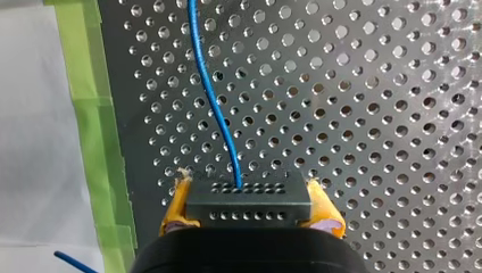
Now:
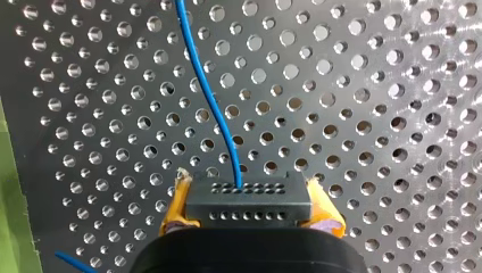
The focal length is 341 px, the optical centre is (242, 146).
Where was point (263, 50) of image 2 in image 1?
[320, 42]
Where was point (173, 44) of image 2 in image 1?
[248, 38]
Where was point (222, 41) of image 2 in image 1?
[287, 35]
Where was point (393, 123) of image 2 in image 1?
[425, 102]
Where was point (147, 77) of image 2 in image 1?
[225, 64]
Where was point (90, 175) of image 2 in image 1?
[176, 141]
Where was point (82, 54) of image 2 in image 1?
[175, 45]
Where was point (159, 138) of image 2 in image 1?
[232, 112]
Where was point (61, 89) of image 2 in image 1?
[157, 73]
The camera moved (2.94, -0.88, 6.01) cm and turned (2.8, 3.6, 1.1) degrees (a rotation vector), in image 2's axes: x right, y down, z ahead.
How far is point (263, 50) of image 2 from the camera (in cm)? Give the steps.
In image 1: (320, 42)
Lens distortion: small
Corrected for the turn = (320, 42) rotated by (-2.8, -3.6, -1.1) degrees = (295, 60)
Shift in x = 295 - 263 = 32 px
Pixels from centre = 295 - 242 = 53 px
Depth = (focal length × move right - pixels from centre × move ahead) / shift = (341 × 2.94 - 53 × 6.01) / 32 = (1002.54 - 318.53) / 32 = 684.01 / 32 = 21.4 cm
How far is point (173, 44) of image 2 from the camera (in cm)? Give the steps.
In image 1: (248, 38)
Lens distortion: small
Corrected for the turn = (248, 38) rotated by (-2.8, -3.6, -1.1) degrees = (225, 56)
Shift in x = 225 - 173 = 52 px
Pixels from centre = 225 - 242 = -17 px
Depth = (focal length × move right - pixels from centre × move ahead) / shift = (341 × 2.94 - (-17) × 6.01) / 52 = (1002.54 - (-102.17)) / 52 = 1104.71 / 52 = 21.2 cm
